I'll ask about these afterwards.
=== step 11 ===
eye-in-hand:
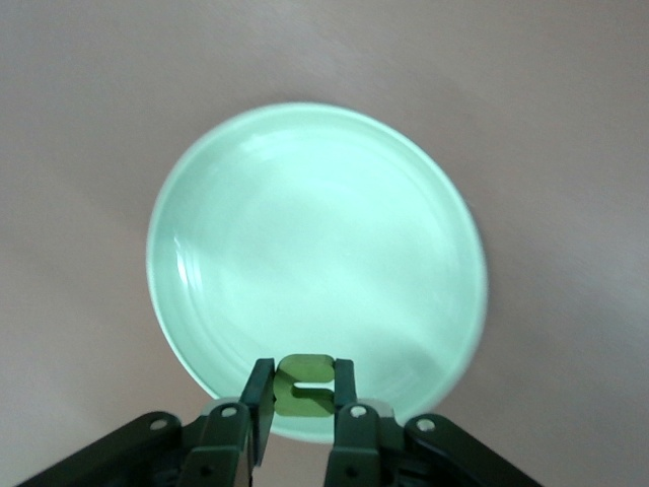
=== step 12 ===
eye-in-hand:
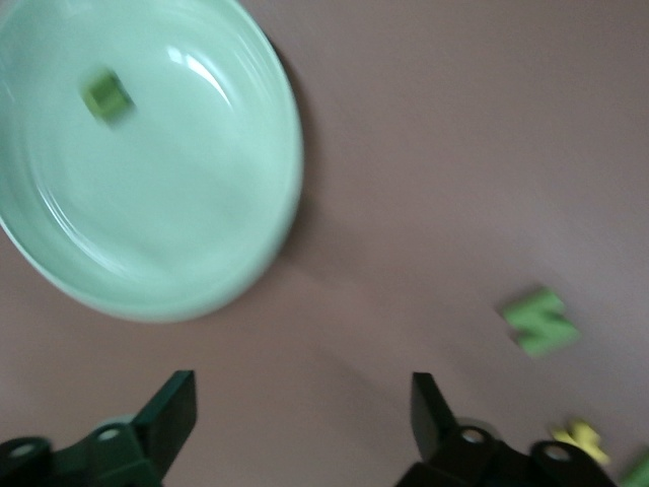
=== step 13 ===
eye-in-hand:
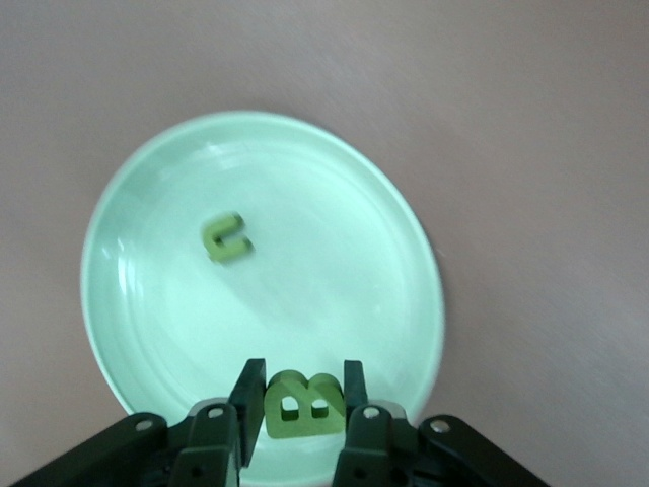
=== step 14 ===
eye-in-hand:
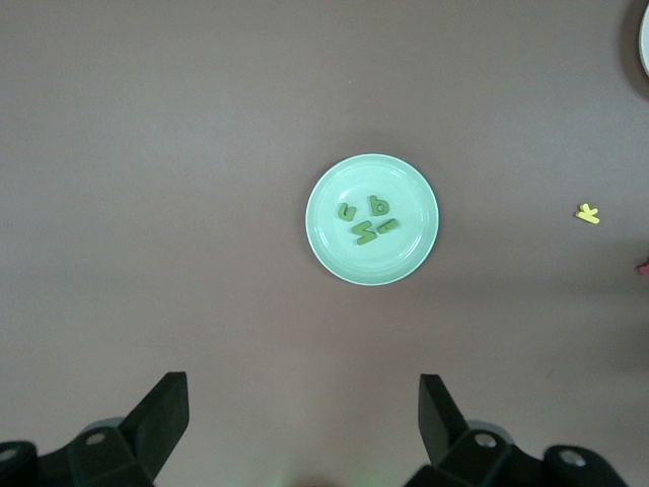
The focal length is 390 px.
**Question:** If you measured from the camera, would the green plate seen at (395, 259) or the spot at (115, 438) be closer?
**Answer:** The spot at (115, 438)

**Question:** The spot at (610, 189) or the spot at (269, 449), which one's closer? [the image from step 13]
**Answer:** The spot at (610, 189)

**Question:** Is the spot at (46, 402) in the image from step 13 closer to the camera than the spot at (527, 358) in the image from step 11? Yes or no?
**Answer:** No

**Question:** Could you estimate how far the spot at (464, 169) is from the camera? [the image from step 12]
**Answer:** 22.6 cm

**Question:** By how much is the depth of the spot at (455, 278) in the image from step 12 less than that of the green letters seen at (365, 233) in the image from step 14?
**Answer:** 37.5 cm

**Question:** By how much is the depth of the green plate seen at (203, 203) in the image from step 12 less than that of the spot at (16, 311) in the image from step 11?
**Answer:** 6.9 cm

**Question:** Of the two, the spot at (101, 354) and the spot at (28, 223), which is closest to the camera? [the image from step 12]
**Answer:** The spot at (28, 223)

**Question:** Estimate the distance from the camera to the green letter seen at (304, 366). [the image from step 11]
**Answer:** 15.1 cm

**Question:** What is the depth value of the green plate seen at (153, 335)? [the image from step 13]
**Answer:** 24.1 cm

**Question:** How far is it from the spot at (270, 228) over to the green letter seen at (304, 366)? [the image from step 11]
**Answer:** 11.4 cm

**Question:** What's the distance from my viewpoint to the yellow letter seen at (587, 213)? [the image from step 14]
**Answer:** 59.3 cm

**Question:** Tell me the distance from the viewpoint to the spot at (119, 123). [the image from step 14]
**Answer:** 61.5 cm

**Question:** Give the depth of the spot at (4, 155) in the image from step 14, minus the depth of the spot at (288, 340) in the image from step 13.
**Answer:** 41.0 cm

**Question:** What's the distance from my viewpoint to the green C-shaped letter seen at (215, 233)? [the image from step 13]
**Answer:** 21.8 cm

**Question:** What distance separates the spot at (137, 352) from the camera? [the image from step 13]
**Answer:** 23.8 cm

